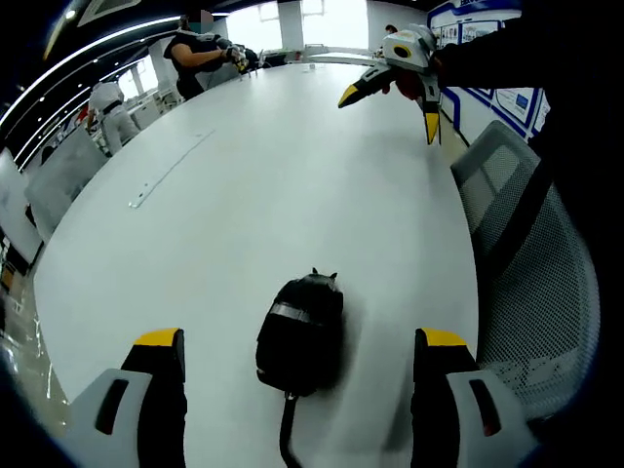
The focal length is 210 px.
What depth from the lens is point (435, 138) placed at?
0.408 m

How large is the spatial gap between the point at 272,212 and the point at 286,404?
23.2cm

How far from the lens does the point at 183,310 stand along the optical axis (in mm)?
199

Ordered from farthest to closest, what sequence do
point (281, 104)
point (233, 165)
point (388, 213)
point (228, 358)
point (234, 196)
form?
point (281, 104), point (233, 165), point (234, 196), point (388, 213), point (228, 358)

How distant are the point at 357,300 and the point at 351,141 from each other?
320 mm

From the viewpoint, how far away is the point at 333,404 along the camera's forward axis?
0.144m

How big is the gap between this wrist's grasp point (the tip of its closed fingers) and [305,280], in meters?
0.035

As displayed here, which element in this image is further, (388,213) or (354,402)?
(388,213)

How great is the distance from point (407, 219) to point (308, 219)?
0.136 meters

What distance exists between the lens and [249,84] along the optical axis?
0.868 meters

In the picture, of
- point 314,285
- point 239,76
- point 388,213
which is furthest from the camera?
point 239,76

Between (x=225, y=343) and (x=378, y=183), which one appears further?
(x=378, y=183)

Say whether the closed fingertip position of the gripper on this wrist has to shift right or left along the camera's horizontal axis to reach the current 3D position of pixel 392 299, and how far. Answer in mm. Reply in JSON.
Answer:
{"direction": "right", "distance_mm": 88}

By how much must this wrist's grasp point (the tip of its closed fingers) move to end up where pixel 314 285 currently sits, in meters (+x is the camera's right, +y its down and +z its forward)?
(0.001, -0.029, 0.009)

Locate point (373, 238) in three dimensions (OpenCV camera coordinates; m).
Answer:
(0.083, 0.001, 0.246)

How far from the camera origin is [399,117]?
48.3 cm

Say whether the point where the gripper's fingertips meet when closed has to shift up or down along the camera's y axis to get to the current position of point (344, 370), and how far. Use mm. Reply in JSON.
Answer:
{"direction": "down", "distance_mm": 68}

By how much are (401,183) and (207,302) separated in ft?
1.071

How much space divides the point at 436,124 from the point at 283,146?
284 millimetres

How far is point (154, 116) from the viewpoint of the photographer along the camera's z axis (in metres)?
2.267

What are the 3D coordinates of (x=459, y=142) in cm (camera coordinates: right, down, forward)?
(204.1, -126.4, 197.2)

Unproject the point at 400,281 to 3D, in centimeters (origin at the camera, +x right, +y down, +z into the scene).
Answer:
(10.5, 5.0, 21.3)

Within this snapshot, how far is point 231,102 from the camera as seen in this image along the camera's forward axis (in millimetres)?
645

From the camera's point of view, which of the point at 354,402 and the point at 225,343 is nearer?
the point at 354,402

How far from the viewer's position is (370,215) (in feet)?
0.875

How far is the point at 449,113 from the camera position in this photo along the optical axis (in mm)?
2259

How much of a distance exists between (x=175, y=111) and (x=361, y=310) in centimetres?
117.3
